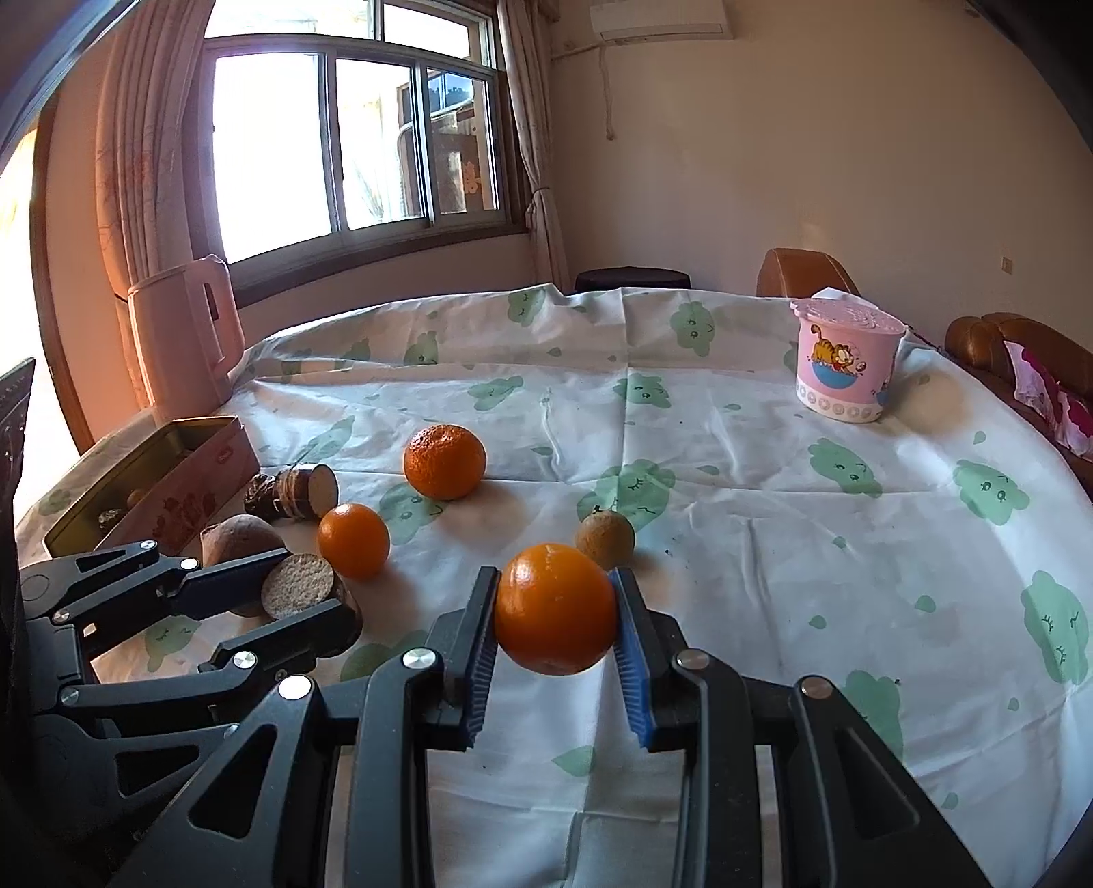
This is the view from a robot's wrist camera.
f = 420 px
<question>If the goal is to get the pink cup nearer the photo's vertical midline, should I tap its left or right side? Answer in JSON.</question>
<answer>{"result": "right"}</answer>
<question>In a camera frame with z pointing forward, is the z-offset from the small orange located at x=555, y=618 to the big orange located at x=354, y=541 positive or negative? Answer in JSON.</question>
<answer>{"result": "positive"}</answer>
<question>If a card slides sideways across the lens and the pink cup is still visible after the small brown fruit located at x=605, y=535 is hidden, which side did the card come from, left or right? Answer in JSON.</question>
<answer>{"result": "left"}</answer>
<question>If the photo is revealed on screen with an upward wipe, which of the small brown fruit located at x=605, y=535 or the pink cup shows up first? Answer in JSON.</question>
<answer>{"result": "the small brown fruit"}</answer>
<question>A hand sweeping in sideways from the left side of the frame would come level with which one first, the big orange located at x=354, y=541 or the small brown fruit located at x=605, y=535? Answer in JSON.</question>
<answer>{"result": "the big orange"}</answer>
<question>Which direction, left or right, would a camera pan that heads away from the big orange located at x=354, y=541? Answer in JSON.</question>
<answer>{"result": "right"}</answer>
